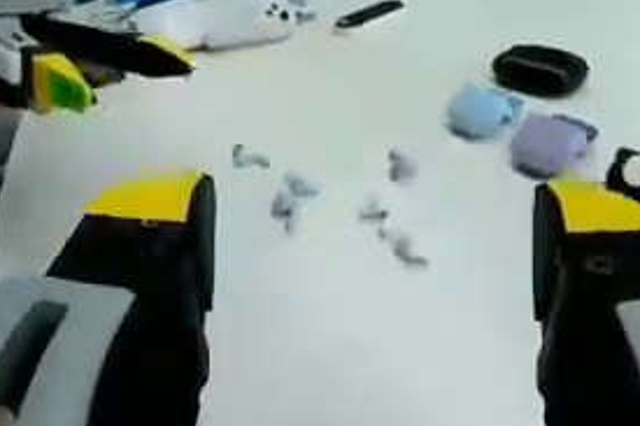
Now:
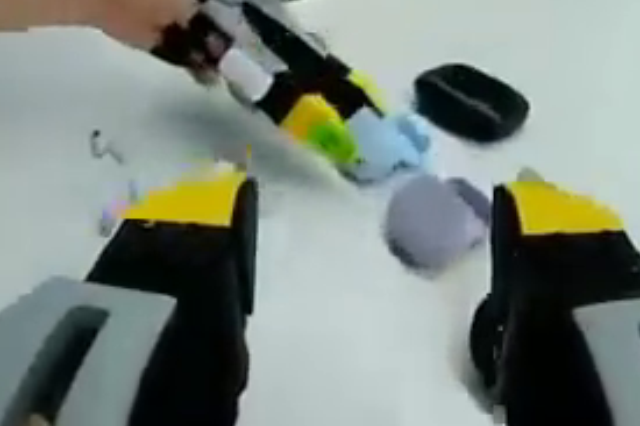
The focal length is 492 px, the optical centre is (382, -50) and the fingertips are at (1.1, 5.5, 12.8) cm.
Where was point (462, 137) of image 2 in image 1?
[540, 95]
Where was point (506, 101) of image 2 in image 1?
[568, 62]
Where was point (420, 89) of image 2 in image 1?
[497, 69]
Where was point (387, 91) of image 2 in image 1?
[470, 79]
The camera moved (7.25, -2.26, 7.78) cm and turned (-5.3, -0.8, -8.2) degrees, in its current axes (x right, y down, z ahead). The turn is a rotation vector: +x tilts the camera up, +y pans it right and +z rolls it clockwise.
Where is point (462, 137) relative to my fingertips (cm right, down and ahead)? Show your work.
Same point in image 1: (540, 95)
Lens distortion: too large to triangulate
Estimated depth ~ 32.7 cm
Right of the camera ~ 5.7 cm
Down from the camera ~ 13.2 cm
Offset = (right, down, depth) - fingertips = (5.7, 13.2, 32.7) - (1.1, 5.5, 12.8) = (4.6, 7.7, 19.9) cm
Between the fingers? no
